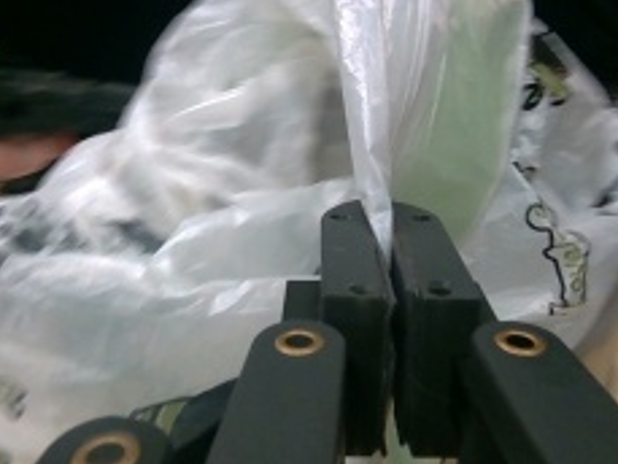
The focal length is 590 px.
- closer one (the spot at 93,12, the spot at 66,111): spot at 66,111
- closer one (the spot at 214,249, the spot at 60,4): spot at 214,249
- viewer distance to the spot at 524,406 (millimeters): 63
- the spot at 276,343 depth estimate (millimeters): 75
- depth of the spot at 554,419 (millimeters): 61
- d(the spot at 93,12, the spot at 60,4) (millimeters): 67
